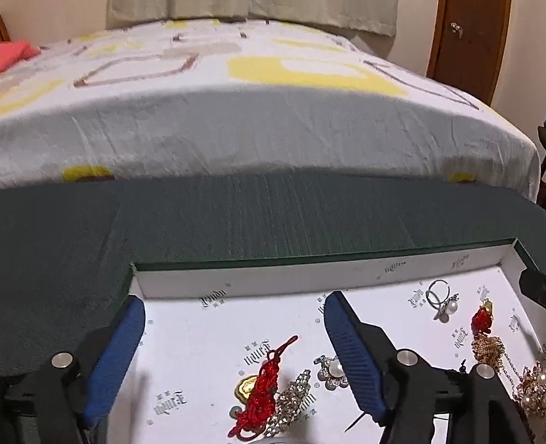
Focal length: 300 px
Operator: How far away from the viewer does the rhinestone clip at (291, 403) sit?
Robot: roughly 0.140 meters
Operator: Using depth, how far is pixel (247, 406) from the rhinestone clip at (291, 403)?
Robot: roughly 0.024 meters
Operator: the shallow white-lined box at (279, 274) vs pixel (247, 406), which is further away
Robot: the shallow white-lined box at (279, 274)
Operator: From the camera, how far is pixel (355, 63)?
Robot: roughly 0.526 meters
Operator: If you stretched a string from pixel (355, 63) straight to the shallow white-lined box at (279, 274), how long would it be?
Robot: roughly 0.519 meters
Operator: How far off is the pearl flower brooch at (330, 371) from whoever took this picture?
Robot: roughly 0.156 meters
Operator: What's the range from the camera to the patterned sheet at (207, 102)?
Robot: roughly 0.319 meters
